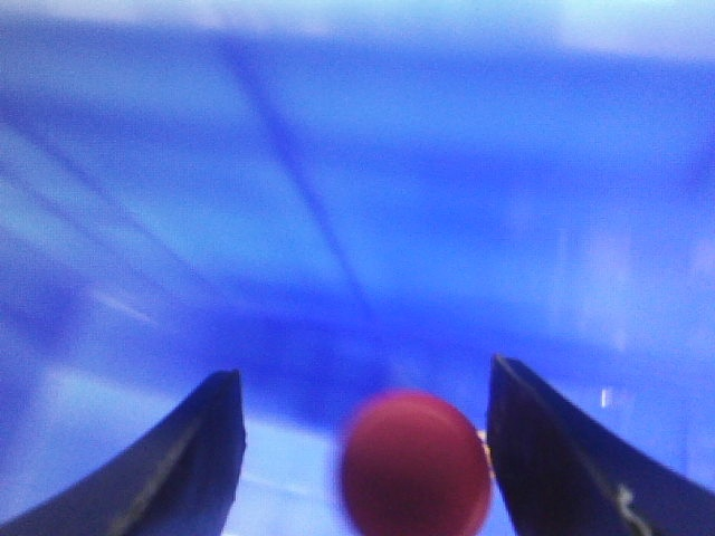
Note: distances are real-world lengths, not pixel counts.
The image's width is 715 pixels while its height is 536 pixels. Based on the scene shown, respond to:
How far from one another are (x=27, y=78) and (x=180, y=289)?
0.106m

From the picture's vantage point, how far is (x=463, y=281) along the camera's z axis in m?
0.152

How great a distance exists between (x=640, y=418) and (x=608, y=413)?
1.1 centimetres

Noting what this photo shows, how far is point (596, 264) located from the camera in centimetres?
13.1

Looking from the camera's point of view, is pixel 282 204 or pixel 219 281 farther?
pixel 219 281

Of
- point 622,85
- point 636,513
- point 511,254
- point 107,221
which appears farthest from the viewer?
point 107,221

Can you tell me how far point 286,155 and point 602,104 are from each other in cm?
6.3

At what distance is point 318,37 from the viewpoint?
9.1 centimetres

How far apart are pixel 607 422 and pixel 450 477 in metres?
0.092

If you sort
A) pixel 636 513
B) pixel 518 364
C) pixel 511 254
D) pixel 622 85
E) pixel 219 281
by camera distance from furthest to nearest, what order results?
pixel 219 281 → pixel 511 254 → pixel 518 364 → pixel 622 85 → pixel 636 513

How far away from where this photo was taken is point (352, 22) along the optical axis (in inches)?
3.44

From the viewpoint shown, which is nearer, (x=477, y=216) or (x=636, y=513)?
(x=636, y=513)

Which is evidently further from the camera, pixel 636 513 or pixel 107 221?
pixel 107 221

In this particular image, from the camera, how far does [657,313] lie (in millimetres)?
146

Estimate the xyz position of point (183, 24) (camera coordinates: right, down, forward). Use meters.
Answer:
(-0.030, -0.040, 0.094)

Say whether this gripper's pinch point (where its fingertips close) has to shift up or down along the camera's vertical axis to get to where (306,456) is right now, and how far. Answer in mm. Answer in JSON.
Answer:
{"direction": "down", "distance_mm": 43}

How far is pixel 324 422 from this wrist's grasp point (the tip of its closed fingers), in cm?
10.0

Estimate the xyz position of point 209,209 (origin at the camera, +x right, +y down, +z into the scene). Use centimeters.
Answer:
(-4.1, -1.3, 14.6)

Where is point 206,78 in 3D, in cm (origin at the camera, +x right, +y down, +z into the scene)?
(-2.9, -3.3, 10.4)

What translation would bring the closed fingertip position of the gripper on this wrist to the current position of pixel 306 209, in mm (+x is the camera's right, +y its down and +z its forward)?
(-14, -43, 18)

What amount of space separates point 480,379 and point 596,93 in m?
0.142

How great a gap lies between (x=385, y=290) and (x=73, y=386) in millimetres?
145

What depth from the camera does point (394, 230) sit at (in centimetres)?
13.6

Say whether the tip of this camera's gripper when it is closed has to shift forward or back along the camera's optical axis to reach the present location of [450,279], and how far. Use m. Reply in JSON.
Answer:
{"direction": "forward", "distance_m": 0.035}

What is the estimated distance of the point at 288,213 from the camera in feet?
0.456

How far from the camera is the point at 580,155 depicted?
0.330ft

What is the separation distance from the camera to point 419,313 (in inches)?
6.94
